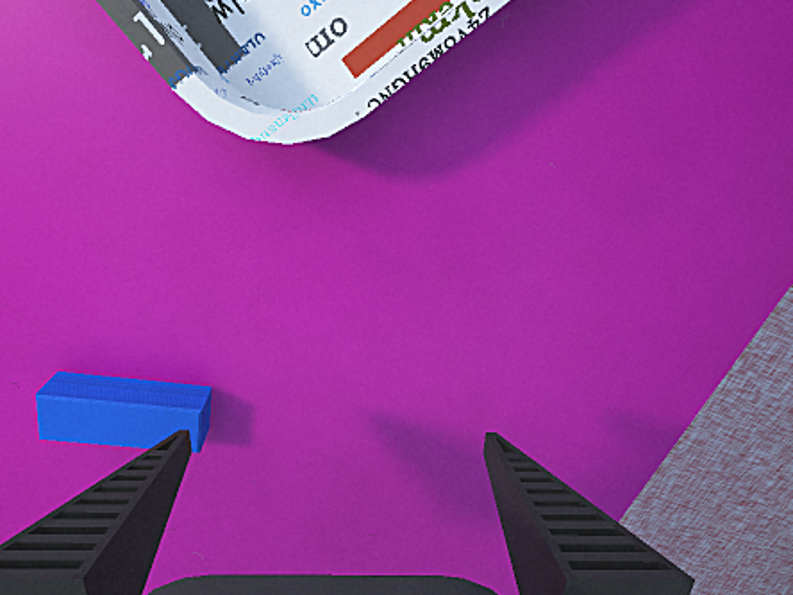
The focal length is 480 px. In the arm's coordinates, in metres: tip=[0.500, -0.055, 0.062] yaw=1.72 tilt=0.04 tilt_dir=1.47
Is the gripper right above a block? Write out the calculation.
Block: at (122, 410)
Where the gripper would land: (338, 347)
Offset right in the picture ≈ -0.086 m
Offset up in the picture ≈ -0.017 m
Picture right, in the arm's axes = (cos(yaw), sin(yaw)) = (cos(1.72), sin(1.72)) = (-0.149, 0.989)
Picture up, in the arm's axes = (-sin(yaw), cos(yaw)) = (-0.989, -0.149)
Move = offset right × picture right + offset up × picture up = -0.086 × (-0.149, 0.989) + (-0.017) × (-0.989, -0.149) = (0.030, -0.083) m
New position = tip + move = (0.500, -0.055) + (0.030, -0.083) = (0.530, -0.138) m
Distance to move = √(0.030² + (-0.083)²) = 0.088 m
Lined up (within 0.02 m)? 0.088 ≥ 0.02, so no
